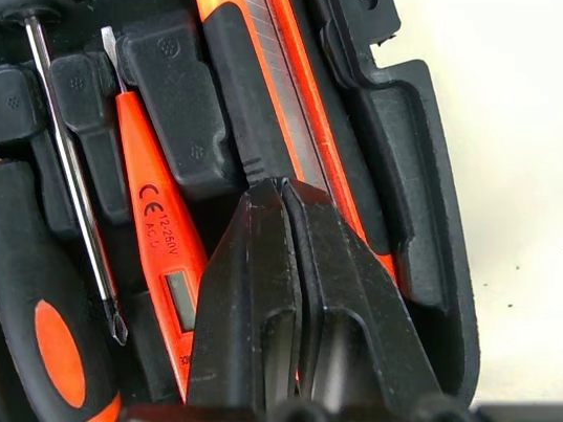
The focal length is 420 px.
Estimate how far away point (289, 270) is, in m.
0.065
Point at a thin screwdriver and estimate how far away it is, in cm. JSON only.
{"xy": [173, 254], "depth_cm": 11.1}
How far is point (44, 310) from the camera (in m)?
0.108
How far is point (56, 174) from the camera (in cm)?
11.3
